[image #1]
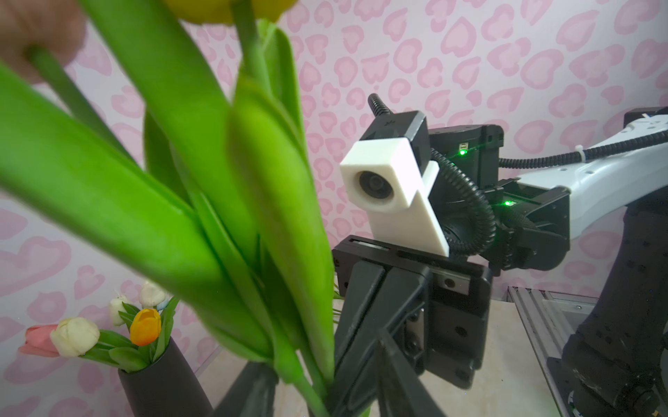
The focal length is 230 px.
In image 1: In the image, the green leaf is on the left.
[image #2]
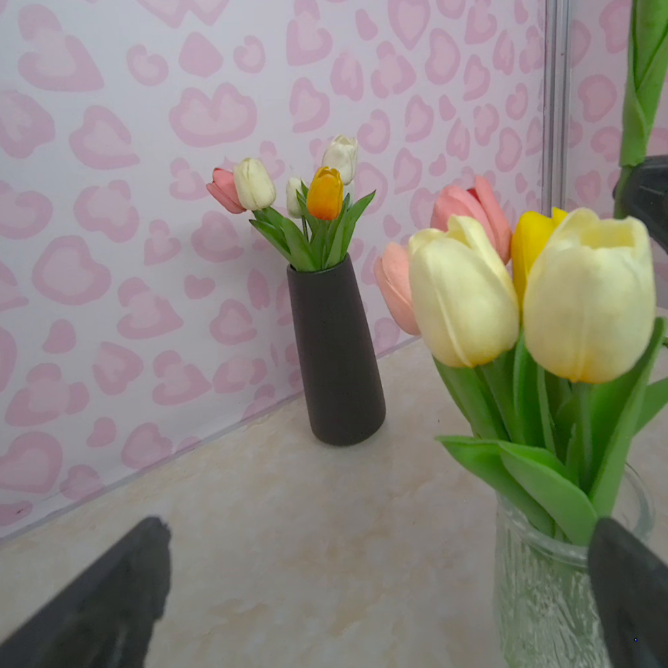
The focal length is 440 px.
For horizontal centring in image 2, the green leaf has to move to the left.
